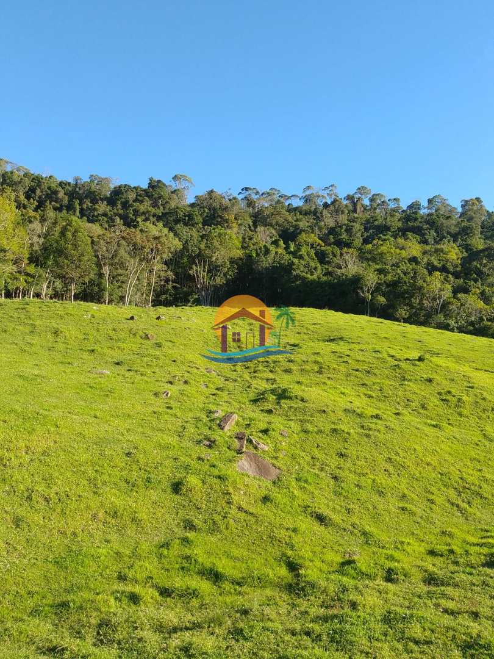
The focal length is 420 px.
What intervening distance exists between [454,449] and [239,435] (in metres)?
10.5

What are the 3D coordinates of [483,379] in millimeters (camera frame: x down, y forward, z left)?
(3516, 29531, -16758)

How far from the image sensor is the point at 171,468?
14242 mm

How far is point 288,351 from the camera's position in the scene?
33.8 metres

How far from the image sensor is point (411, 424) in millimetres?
21547

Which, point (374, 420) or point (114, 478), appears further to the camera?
point (374, 420)

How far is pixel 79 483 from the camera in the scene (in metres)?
12.7

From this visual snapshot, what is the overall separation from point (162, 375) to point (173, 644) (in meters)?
17.3

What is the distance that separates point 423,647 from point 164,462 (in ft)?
30.4

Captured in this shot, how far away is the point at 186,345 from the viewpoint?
1272 inches

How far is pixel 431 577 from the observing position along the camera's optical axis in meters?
11.0

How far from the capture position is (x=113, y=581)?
9852 millimetres

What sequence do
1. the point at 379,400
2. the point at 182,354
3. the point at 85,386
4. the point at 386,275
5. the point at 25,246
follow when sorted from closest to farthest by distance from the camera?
the point at 85,386
the point at 379,400
the point at 182,354
the point at 25,246
the point at 386,275

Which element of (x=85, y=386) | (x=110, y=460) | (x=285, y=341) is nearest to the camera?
(x=110, y=460)

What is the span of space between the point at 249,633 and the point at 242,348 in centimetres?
2696

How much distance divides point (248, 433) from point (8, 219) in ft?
142

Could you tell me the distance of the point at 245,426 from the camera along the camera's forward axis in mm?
18375

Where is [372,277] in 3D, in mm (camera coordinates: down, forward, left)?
(-8092, 65562, -19776)

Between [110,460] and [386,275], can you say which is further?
[386,275]

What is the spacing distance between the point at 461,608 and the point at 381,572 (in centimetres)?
234

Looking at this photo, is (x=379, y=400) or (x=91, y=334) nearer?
(x=379, y=400)

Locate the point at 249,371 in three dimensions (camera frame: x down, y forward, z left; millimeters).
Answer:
(2904, 28609, -146)

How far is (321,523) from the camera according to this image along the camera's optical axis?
13.2 m
